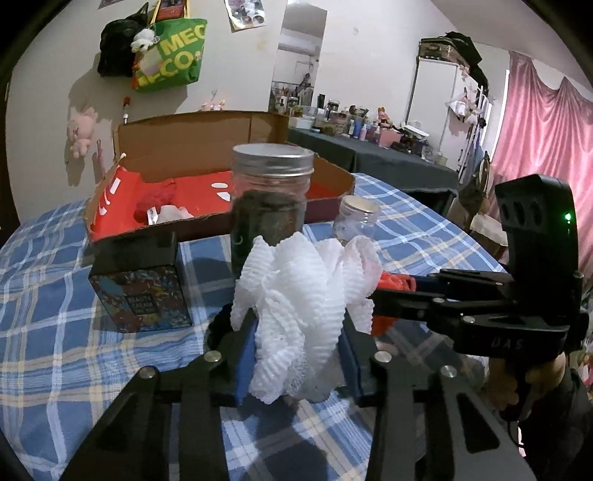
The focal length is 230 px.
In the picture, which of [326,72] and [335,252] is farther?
[326,72]

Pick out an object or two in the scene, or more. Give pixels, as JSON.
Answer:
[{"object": "desk", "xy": [74, 351]}, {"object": "white foam net", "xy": [304, 300]}]

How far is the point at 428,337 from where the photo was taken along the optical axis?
0.605ft

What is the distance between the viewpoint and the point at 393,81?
135.6 centimetres

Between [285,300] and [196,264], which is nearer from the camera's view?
[285,300]

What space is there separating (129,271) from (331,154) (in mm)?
967

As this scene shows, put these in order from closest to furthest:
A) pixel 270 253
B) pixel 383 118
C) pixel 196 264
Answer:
pixel 270 253 < pixel 196 264 < pixel 383 118

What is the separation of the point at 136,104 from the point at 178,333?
1266mm

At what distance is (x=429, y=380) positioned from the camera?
63 millimetres

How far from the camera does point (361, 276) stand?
113 mm

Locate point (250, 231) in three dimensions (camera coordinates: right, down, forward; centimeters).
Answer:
(-3.2, -1.7, 15.5)

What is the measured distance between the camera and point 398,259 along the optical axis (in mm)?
283

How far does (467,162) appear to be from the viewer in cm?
159.8

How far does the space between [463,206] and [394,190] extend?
1.832 metres

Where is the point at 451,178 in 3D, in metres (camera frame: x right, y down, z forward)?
(1.144, -0.584, 1.333)

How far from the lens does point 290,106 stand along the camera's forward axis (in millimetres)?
1184

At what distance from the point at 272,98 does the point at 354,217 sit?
1299 mm

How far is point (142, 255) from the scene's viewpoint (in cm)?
12.7
